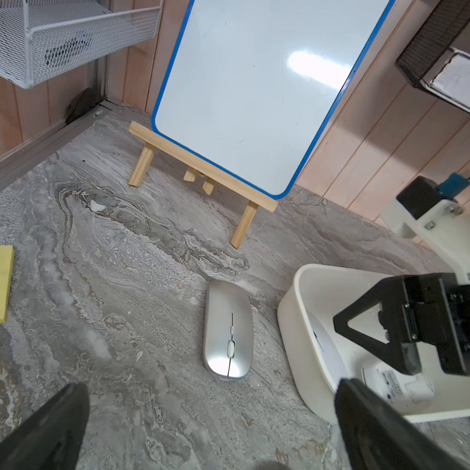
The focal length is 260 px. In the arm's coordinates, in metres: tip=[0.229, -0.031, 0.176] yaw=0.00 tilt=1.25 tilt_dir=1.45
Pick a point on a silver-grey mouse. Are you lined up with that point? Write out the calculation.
Silver-grey mouse: at (228, 325)
Going straight down, the gripper lands at: (142, 456)
Gap right in the image ≈ 0.069 m
Gap up in the image ≈ 0.104 m
Image right, in the arm's axes = (cos(yaw), sin(yaw)) = (cos(0.00), sin(0.00)) = (1.000, 0.000)
Image up, in the arm's axes = (-sin(yaw), cos(yaw)) = (0.000, 1.000)
Move = gap right × image right + gap up × image up = 0.069 × (1.000, 0.000) + 0.104 × (0.000, 1.000) = (0.069, 0.104) m
Target = tip + move = (0.229, -0.031) + (0.069, 0.104) = (0.298, 0.073) m
Distance to move = √(0.069² + 0.104²) = 0.125 m
Lined up (within 0.02 m)? 0.125 ≥ 0.02, so no
